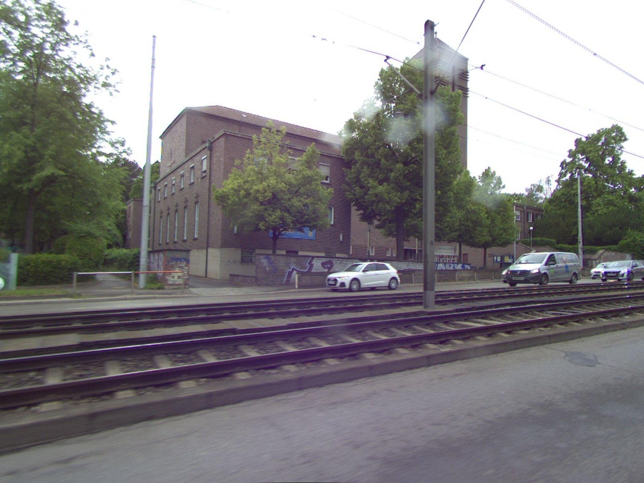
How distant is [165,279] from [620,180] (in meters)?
63.1

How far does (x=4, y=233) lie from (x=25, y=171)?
29641 millimetres

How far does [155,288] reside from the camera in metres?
17.2

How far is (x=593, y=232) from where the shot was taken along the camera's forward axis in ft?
178

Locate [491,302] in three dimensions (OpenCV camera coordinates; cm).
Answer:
(485, 169, 1162)

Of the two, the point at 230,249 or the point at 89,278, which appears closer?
the point at 89,278

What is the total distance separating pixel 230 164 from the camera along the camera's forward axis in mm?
26708

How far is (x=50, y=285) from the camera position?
16.1 meters

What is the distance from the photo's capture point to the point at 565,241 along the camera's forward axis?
5965 centimetres

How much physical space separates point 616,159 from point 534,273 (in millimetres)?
51520

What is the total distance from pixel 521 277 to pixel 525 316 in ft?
45.2

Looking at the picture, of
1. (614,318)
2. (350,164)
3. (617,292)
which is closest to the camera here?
(614,318)

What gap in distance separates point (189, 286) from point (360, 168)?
15.9 metres

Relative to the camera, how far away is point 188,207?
32.3 meters

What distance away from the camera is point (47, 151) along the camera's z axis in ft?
63.2

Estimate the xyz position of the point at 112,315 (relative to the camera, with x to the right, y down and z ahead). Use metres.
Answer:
(-4.63, 1.56, 8.54)

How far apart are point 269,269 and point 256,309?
12.7m

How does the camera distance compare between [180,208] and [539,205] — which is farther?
[539,205]

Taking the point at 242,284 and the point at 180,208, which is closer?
the point at 242,284

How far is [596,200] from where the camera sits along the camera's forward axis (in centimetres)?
5622

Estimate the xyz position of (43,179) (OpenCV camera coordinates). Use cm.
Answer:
(-1471, -316, 2032)

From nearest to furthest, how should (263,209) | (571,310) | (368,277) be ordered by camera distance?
(571,310) → (368,277) → (263,209)

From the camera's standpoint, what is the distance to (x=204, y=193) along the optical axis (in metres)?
29.0
